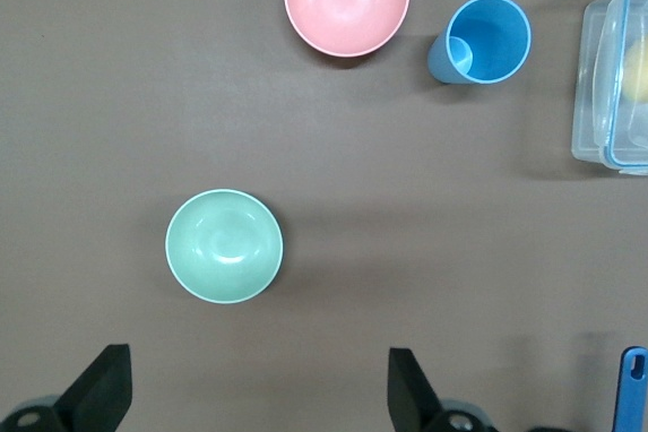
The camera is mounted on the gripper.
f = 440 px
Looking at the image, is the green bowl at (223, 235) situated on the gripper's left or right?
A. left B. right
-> A.
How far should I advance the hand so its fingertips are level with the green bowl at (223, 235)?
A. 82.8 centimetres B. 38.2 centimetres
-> B.
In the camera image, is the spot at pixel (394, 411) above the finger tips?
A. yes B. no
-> B.
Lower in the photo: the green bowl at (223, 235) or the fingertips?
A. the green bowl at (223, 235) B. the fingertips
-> B.
